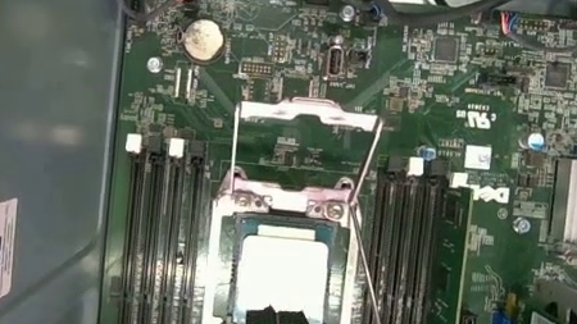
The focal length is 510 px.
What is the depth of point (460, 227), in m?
0.23
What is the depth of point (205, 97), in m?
0.26
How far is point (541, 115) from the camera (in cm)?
26.0
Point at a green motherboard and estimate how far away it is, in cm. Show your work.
Location: (486, 118)
Edges: (112, 182), (569, 221)
Span in pixels = √((569 − 112)² + (221 − 182)²) = 459 px
Actual span ≈ 23.1 cm
Depth = focal length × actual span ÷ span in pixels = 510 × 23.1 ÷ 459 = 25.7 cm
